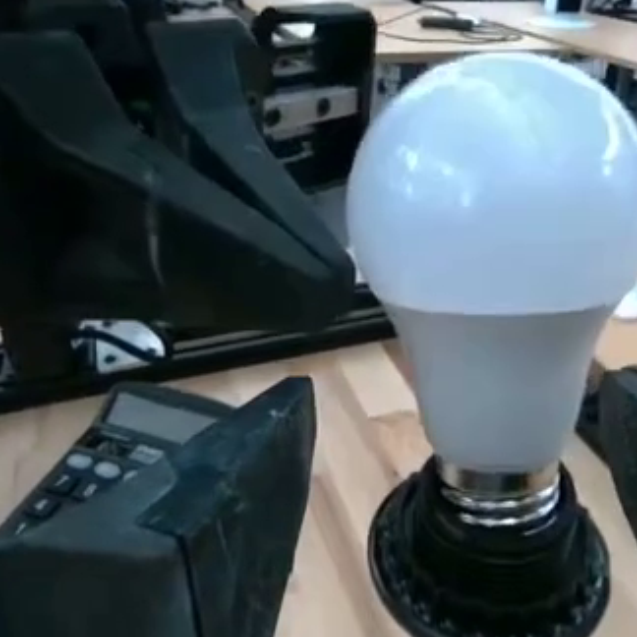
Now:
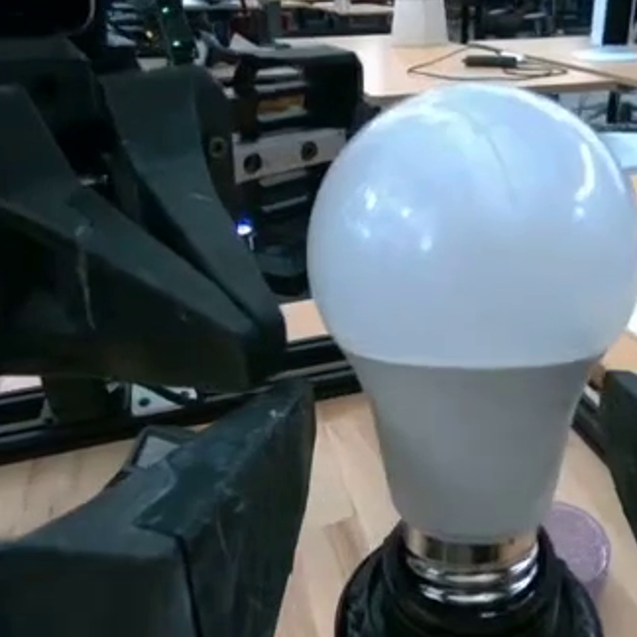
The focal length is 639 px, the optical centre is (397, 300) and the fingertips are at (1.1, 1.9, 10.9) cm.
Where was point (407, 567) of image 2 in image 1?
[442, 496]
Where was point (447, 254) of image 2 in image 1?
[482, 211]
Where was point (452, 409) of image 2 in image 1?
[485, 352]
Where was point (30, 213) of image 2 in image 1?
[96, 159]
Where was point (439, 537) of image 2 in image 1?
[473, 469]
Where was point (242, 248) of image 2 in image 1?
[304, 200]
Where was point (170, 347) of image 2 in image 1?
[242, 292]
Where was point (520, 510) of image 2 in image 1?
[547, 441]
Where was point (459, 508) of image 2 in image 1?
[492, 440]
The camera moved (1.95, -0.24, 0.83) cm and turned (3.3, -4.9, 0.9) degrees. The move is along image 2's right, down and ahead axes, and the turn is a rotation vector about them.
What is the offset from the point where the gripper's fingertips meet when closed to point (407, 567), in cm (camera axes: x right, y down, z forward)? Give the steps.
In image 1: (442, 496)
Lens distortion: small
With the camera's turn undone = (442, 496) rotated by (-3.3, 4.9, -0.9) degrees = (502, 538)
Shift in x = 502 - 407 = 95 px
Pixels from centre = 502 - 397 = 105 px
Depth = (focal length · move right - pixels from centre · move ahead) / shift = (639 · 1.95 - 105 · 0.83) / 95 = (1246.05 - 87.15) / 95 = 1158.9 / 95 = 12.2 cm
Right of the camera = (x - centre x) · depth / focal length = (407 - 397) · 12.2 / 639 = 0.2 cm
Down from the camera = (y - centre y) · depth / focal length = (567 - 300) · 12.2 / 639 = 5.1 cm
From the fingertips = (right, down, depth) - fingertips = (0.2, 5.1, 12.2) - (1.1, 1.9, 10.9) = (-0.9, 3.2, 1.3) cm
Would closing now pinch that exact spot? no
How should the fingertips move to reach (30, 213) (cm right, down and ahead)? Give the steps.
In image 1: (96, 159)
Lens distortion: small
With the camera's turn undone = (96, 159) rotated by (-3.3, 4.9, -0.9) degrees = (161, 206)
Shift in x = 161 - 30 = 131 px
Pixels from centre = 161 - 397 = -236 px
Depth = (focal length · move right - pixels from centre · move ahead) / shift = (639 · 1.95 - (-236) · 0.83) / 131 = (1246.05 - (-195.88)) / 131 = 1441.93 / 131 = 11.0 cm
Right of the camera = (x - centre x) · depth / focal length = (30 - 397) · 11.0 / 639 = -6.3 cm
Down from the camera = (y - centre y) · depth / focal length = (213 - 300) · 11.0 / 639 = -1.5 cm
From the fingertips = (right, down, depth) - fingertips = (-6.3, -1.5, 11.0) - (1.1, 1.9, 10.9) = (-7.4, -3.4, 0.1) cm
Would closing now pinch that exact spot? no
